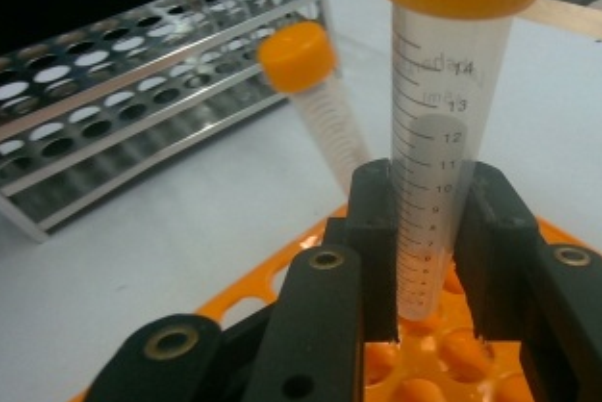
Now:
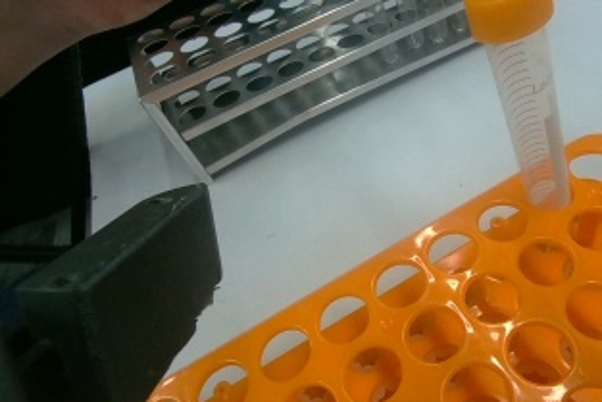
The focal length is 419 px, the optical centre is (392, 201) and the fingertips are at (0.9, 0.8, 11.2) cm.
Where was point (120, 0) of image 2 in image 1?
out of view
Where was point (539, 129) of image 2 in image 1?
[353, 161]
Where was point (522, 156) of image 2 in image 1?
[345, 185]
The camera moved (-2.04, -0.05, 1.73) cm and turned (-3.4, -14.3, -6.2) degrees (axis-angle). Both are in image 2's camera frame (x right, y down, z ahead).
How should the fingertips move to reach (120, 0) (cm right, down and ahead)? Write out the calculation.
Match in image 1: out of view, so can't triangulate
Depth by eye ~ 25.6 cm
Right of the camera ~ -16.9 cm
Down from the camera ~ -12.4 cm
From the fingertips = (right, down, depth) - fingertips = (-16.9, -12.4, 25.6) - (0.9, 0.8, 11.2) = (-17.8, -13.2, 14.4) cm
Between the fingers? no
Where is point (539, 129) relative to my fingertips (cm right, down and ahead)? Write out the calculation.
Match in image 1: (353, 161)
Lens distortion: small
Without the rotation = (353, 161) rotated by (3.4, 14.3, 6.2) degrees = (464, 137)
Shift in x = 464 - 539 = -75 px
Pixels from centre = 464 - 392 = 72 px
Depth = (focal length * move right - pixels from centre * move ahead) / shift = (419 * (-2.04) - 72 * 1.73) / (-75) = (-854.76 - 124.56) / (-75) = -979.32 / (-75) = 13.1 cm
Right of the camera = (x - centre x) * depth / focal length = (539 - 392) * 13.1 / 419 = 4.6 cm
Down from the camera = (y - centre y) * depth / focal length = (129 - 201) * 13.1 / 419 = -2.3 cm
From the fingertips = (right, down, depth) - fingertips = (4.6, -2.3, 13.1) - (0.9, 0.8, 11.2) = (3.7, -3.1, 1.9) cm
Between the fingers? no
